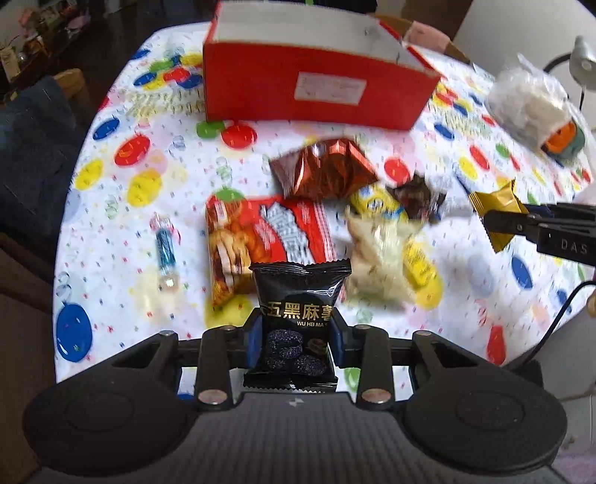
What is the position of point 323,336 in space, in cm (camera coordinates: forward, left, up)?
(13.5, -1.4, -4.4)

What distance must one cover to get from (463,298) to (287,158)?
229 mm

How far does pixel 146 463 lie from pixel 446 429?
6.0 cm

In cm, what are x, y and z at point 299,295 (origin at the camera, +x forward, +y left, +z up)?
(14.0, -0.2, -2.4)

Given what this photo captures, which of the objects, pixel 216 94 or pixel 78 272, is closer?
pixel 78 272

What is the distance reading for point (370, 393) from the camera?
61mm

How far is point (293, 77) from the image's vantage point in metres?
0.259

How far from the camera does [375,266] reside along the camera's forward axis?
0.207 meters

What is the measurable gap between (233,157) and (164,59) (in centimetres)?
30.1

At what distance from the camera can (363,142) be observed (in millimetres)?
324

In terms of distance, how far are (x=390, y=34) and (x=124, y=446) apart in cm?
52.1

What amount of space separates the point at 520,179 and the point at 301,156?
1.451 feet

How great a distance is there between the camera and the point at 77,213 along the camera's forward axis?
222 mm

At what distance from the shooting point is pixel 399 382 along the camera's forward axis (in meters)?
0.197

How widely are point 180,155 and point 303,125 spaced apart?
152 millimetres

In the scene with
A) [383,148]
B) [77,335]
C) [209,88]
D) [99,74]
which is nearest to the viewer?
[77,335]

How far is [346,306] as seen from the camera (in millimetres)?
225

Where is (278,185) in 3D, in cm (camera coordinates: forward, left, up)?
(27.3, 1.7, 6.2)

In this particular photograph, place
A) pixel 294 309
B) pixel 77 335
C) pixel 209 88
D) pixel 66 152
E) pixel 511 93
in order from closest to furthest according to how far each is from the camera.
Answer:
pixel 294 309 → pixel 77 335 → pixel 209 88 → pixel 66 152 → pixel 511 93

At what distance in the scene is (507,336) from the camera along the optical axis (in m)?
0.234

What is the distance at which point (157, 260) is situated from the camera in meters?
0.217

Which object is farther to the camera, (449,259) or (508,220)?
(449,259)

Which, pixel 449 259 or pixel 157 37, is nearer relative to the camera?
pixel 449 259
